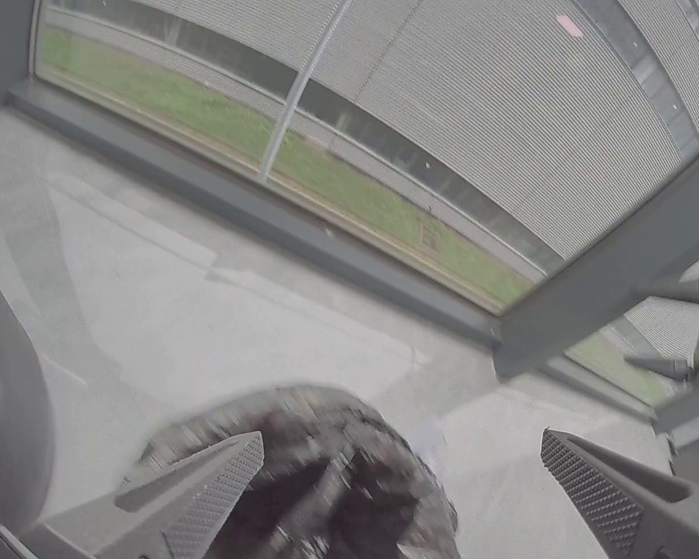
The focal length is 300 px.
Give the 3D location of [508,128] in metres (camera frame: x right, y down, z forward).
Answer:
(0.266, -0.267, 0.436)

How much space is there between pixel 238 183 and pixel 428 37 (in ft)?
1.436

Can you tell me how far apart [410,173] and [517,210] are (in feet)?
0.768

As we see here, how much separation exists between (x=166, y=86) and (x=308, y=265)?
465mm

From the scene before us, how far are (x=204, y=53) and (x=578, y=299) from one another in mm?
868

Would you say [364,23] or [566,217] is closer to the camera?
[364,23]

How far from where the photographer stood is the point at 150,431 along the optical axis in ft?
1.034

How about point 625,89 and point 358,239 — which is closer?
point 625,89

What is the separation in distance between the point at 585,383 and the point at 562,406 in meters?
0.183

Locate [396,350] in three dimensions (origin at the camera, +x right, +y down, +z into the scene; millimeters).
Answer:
(93, 144, 579)

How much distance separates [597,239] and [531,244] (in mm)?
151

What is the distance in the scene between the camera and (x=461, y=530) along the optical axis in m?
0.385

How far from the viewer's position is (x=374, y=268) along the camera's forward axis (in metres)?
0.625

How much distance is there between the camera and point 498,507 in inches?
16.99

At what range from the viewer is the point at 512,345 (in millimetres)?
632

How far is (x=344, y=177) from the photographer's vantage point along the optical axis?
0.571m

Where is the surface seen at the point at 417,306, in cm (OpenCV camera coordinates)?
(15.1, 6.1, 64.8)

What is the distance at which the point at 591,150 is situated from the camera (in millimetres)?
406

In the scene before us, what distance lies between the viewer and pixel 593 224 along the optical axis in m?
0.503

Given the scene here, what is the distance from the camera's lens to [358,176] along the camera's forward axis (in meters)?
0.564

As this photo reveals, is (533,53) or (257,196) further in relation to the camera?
(257,196)
